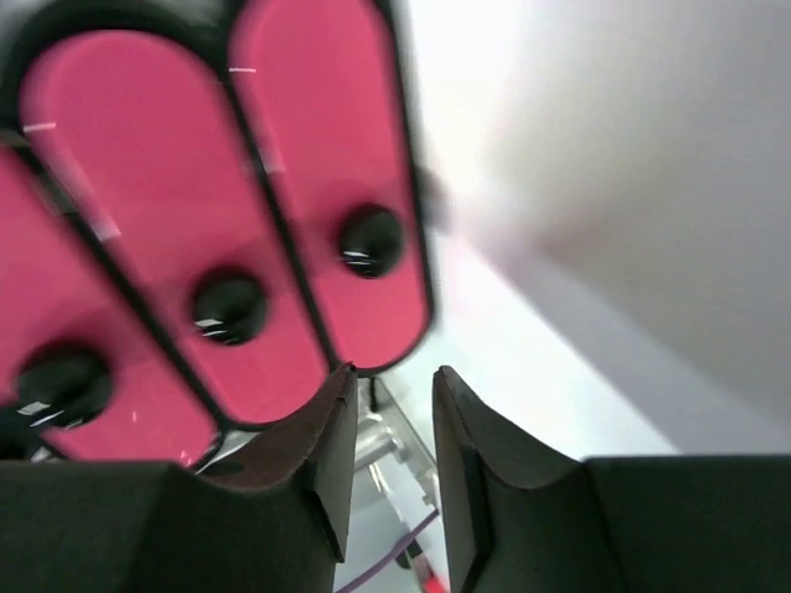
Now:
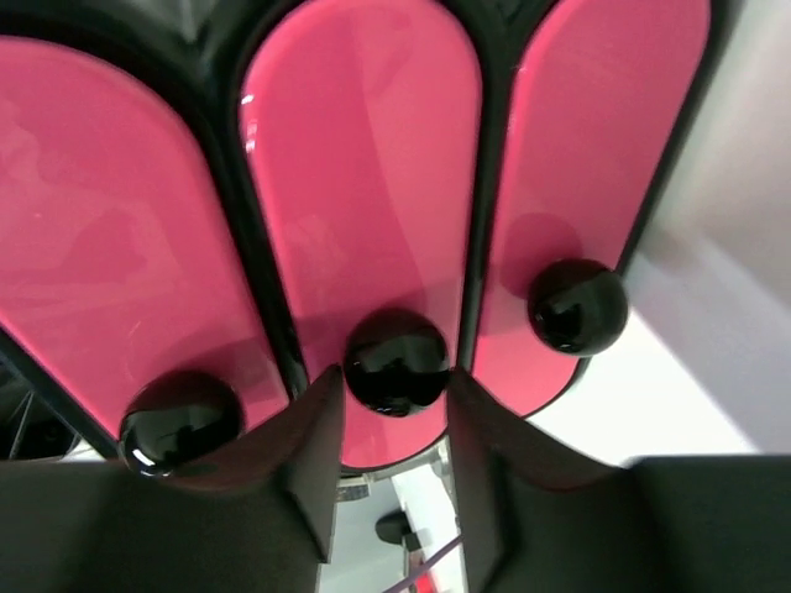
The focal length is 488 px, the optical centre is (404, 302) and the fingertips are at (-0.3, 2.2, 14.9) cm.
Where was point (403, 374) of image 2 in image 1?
[237, 313]
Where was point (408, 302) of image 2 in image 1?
[231, 258]
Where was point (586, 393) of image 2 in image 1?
[453, 336]
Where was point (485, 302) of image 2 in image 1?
[302, 249]
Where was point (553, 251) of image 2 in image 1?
[341, 199]
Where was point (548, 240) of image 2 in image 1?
[333, 191]
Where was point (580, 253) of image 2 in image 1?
[368, 198]
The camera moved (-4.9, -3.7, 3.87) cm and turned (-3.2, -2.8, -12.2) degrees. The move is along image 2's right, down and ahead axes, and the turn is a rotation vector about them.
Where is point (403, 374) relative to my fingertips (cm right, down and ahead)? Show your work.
Match in image 1: (237, 313)
Lens distortion: small
Corrected for the turn = (237, 313) rotated by (3.2, 2.8, 12.2) degrees = (267, 253)
Shift in x = 267 - 403 = -136 px
Pixels from centre = 267 - 404 = -137 px
Depth = (focal length * move right - pixels from centre * move ahead) / shift = (488 * (-4.9) - (-137) * 3.87) / (-136) = (-2391.2 - (-530.19)) / (-136) = -1861.01 / (-136) = 13.7 cm
Right of the camera = (x - centre x) * depth / focal length = (403 - 404) * 13.7 / 488 = 0.0 cm
Down from the camera = (y - centre y) * depth / focal length = (374 - 302) * 13.7 / 488 = 2.0 cm
From the fingertips = (right, down, depth) - fingertips = (0.0, 2.0, 13.7) - (-0.3, 2.2, 14.9) = (0.3, -0.2, -1.2) cm
Would the fingertips close on that exact spot? yes
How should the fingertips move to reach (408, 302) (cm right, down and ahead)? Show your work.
Match in image 1: (231, 258)
Lens distortion: small
Corrected for the turn = (231, 258) rotated by (3.2, 2.8, 12.2) degrees = (272, 199)
Shift in x = 272 - 408 = -136 px
Pixels from centre = 272 - 404 = -132 px
Depth = (focal length * move right - pixels from centre * move ahead) / shift = (488 * (-4.9) - (-132) * 3.87) / (-136) = (-2391.2 - (-510.84)) / (-136) = -1880.36 / (-136) = 13.8 cm
Right of the camera = (x - centre x) * depth / focal length = (408 - 404) * 13.8 / 488 = 0.1 cm
Down from the camera = (y - centre y) * depth / focal length = (302 - 302) * 13.8 / 488 = 0.0 cm
From the fingertips = (right, down, depth) - fingertips = (0.1, 0.0, 13.8) - (-0.3, 2.2, 14.9) = (0.4, -2.2, -1.1) cm
Would the fingertips close on that exact spot? no
